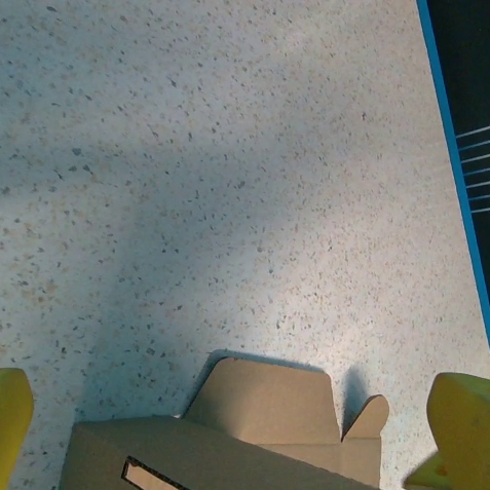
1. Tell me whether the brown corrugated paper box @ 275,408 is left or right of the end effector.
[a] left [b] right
b
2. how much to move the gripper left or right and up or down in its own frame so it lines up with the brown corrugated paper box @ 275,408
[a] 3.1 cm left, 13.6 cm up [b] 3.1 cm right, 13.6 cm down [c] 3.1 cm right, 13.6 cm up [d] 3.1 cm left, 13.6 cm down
b
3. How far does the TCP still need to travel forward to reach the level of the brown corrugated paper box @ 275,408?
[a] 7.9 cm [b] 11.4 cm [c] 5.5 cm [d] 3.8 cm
b
